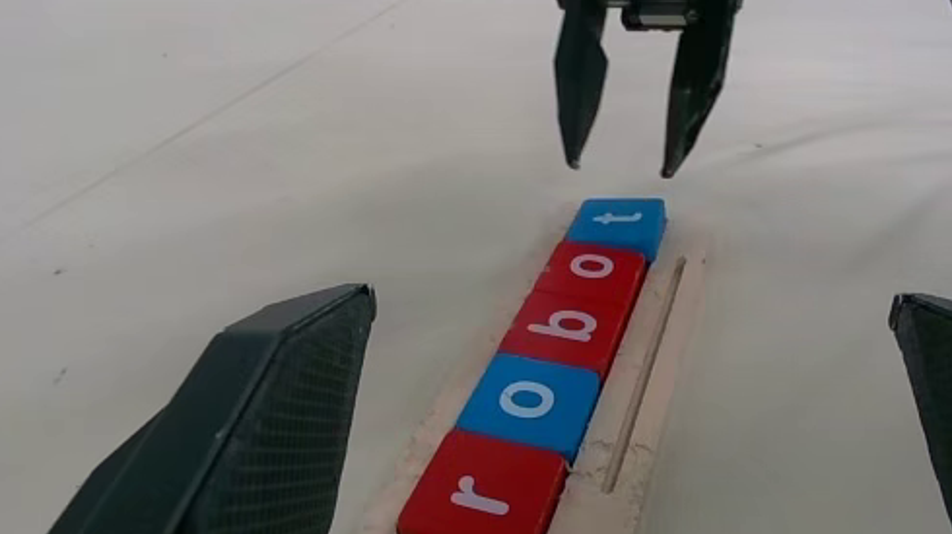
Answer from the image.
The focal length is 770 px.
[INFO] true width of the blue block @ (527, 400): 3 cm.
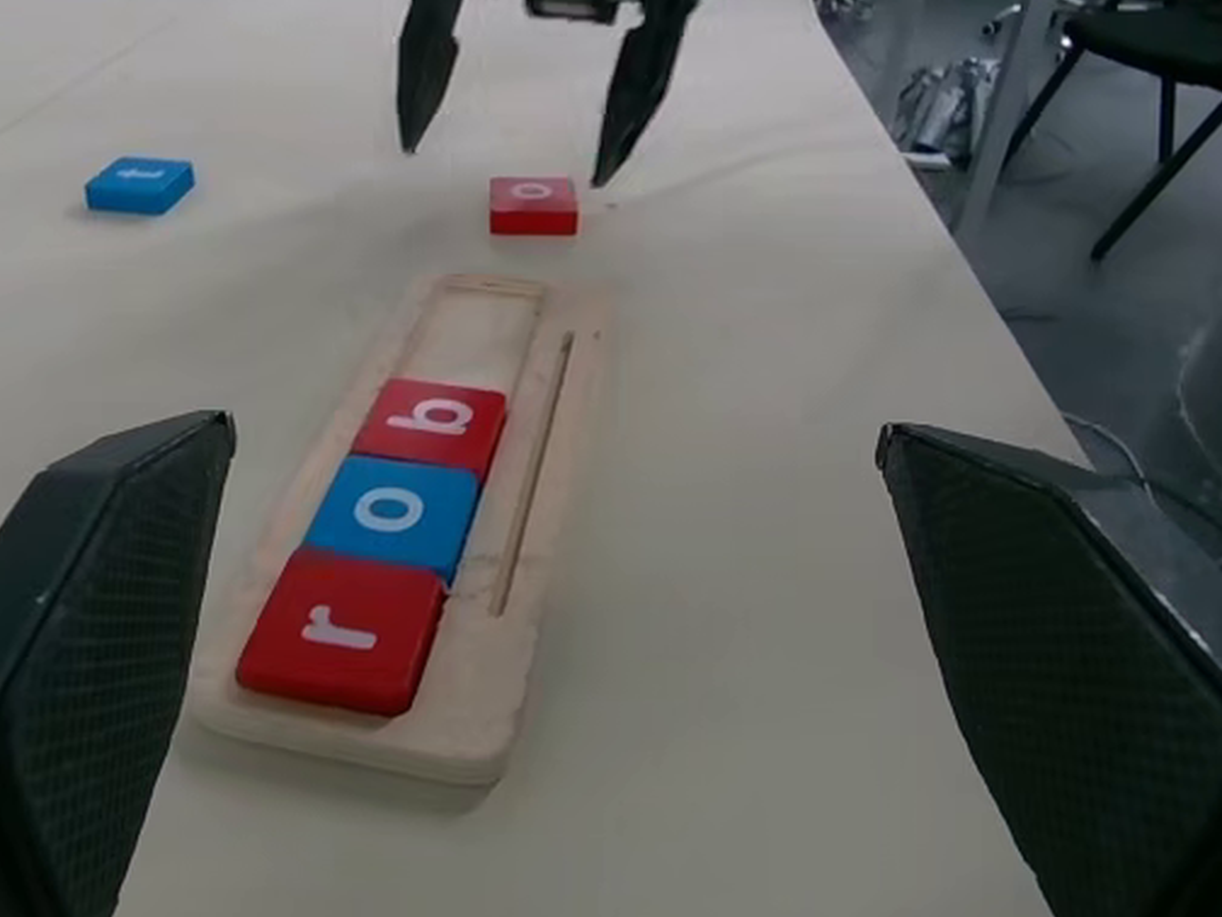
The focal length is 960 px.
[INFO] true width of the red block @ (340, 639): 3 cm.
